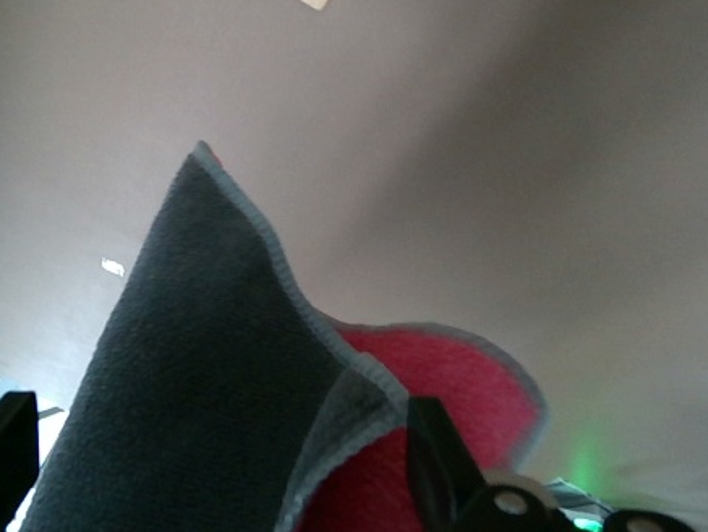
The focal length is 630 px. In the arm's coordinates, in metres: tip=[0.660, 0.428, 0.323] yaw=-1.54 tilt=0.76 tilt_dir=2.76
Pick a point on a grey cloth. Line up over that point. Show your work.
Grey cloth: at (224, 396)
Spot straight below the gripper: (228, 407)
Gap right in the image ≈ -0.003 m
Gap up in the image ≈ 0.000 m
Image right, in the arm's axes = (cos(yaw), sin(yaw)) = (cos(-1.54), sin(-1.54)) = (0.031, -1.000)
Image up, in the arm's axes = (-sin(yaw), cos(yaw)) = (1.000, 0.031)
Move = gap right · image right + gap up · image up = -0.003 · (0.031, -1.000) + 0.000 · (1.000, 0.031) = (0.000, 0.003) m
Target = tip + move = (0.660, 0.428) + (0.000, 0.003) = (0.660, 0.431) m
Length of the move = √(0.000² + 0.003²) = 0.003 m
Lined up before moving (within 0.02 m)? 0.003 < 0.02, so yes
